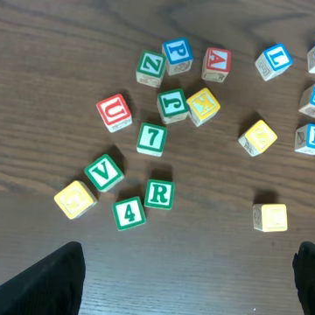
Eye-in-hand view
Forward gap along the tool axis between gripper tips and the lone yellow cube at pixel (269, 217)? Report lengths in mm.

roughly 190 millimetres

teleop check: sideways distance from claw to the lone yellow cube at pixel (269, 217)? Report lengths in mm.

right by 93 millimetres

